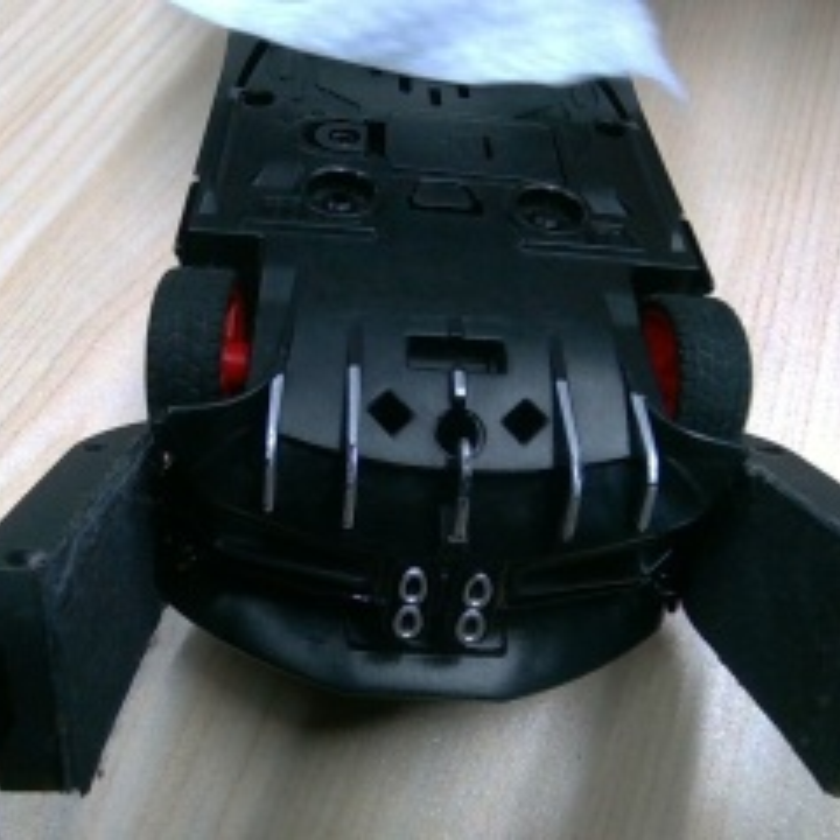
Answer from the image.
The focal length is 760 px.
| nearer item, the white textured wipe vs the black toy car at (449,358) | black toy car |
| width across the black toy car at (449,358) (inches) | 2.6 |
